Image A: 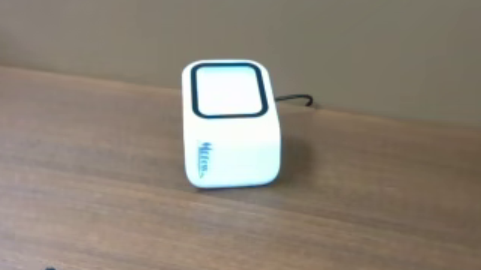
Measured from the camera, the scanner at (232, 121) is 45 centimeters away.
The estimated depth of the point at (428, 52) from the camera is 56 centimeters.
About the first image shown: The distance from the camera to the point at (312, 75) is 62 centimeters.
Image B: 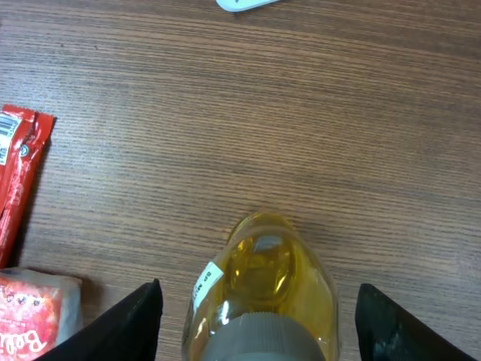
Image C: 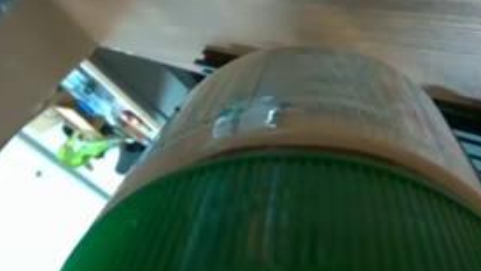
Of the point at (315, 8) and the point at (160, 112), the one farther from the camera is the point at (160, 112).
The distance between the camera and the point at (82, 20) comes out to 86 centimeters.
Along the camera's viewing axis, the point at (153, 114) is 218 centimeters out.
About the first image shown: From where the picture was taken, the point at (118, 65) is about 71 centimeters away.
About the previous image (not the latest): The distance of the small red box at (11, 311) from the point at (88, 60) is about 16 centimeters.
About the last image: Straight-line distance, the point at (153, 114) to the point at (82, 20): 132 centimeters.
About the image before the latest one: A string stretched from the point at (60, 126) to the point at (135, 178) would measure 6 centimeters.
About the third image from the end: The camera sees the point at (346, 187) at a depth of 47 centimeters.
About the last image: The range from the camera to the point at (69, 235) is 273 centimeters.
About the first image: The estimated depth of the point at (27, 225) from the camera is 42 centimeters.
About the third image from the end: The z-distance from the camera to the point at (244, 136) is 45 centimeters.
